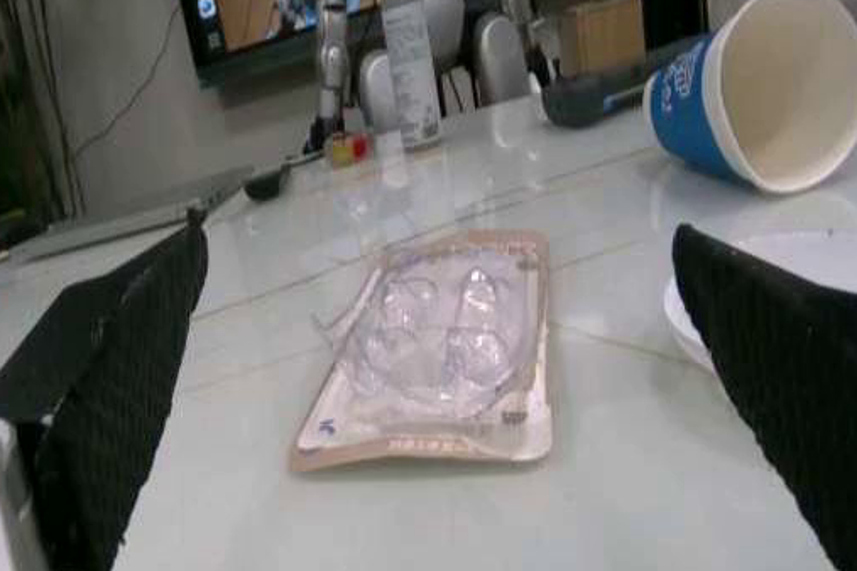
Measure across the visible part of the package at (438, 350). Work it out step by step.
True size ≈ 10.0 cm
Endpoints: (333, 352), (544, 348)
Size in pixels = √((544 − 333)² + (352 − 348)²) = 211 px
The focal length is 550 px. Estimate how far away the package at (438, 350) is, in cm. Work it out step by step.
Distance from the camera = focal length × true size ÷ size in pixels = 550 × 10.0 ÷ 211 = 26.1 cm
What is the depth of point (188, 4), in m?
2.427
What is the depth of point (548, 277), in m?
0.314
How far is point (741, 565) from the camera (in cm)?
14.5
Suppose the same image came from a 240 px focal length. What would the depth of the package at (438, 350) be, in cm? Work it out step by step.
Distance from the camera = focal length × true size ÷ size in pixels = 240 × 10.0 ÷ 211 = 11.4 cm
